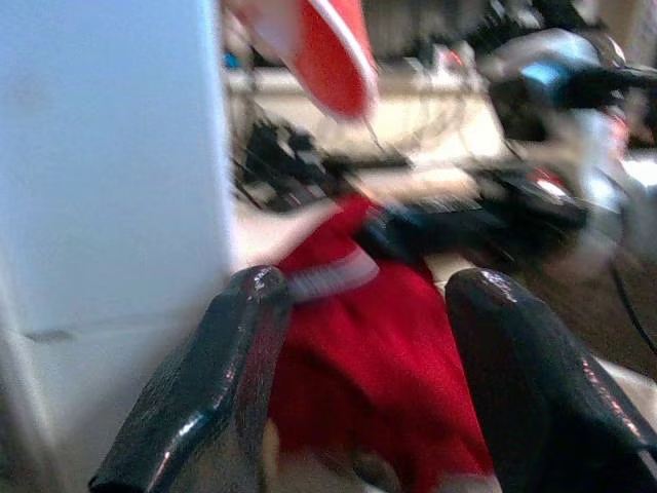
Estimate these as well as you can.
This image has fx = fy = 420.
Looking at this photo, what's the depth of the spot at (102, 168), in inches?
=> 8.5
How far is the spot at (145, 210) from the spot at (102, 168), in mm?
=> 30
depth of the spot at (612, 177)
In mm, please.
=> 226
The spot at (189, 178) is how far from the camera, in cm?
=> 23.7
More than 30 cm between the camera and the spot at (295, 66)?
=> Yes.
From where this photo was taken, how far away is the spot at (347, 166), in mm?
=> 809
